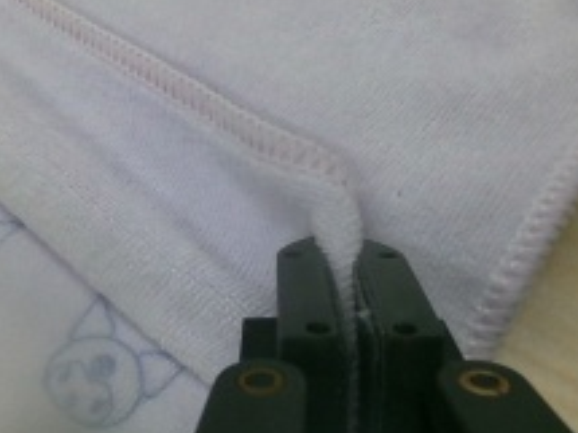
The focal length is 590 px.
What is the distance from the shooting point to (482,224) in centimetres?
9.8

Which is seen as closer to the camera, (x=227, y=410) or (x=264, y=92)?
(x=227, y=410)

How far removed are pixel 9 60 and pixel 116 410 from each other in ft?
0.37

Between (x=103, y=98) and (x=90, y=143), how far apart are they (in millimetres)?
16

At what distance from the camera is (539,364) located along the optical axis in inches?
4.12

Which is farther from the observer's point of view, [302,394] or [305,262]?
[305,262]

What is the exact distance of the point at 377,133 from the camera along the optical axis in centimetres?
12.4

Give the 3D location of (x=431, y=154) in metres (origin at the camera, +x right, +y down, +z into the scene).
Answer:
(0.027, -0.012, 0.114)

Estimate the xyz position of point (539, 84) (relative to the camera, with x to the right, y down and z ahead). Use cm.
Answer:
(4.8, -2.5, 11.3)

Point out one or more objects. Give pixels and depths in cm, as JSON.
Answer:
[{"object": "towel", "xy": [254, 52], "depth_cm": 15.2}]

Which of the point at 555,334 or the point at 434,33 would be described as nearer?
the point at 555,334

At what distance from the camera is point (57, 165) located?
142 mm

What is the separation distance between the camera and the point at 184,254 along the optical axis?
0.12 meters

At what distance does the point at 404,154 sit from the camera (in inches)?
4.60

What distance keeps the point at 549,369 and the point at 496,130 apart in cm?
4.5

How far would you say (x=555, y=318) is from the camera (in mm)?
106

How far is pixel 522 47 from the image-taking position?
0.12 metres

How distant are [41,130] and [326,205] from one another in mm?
85
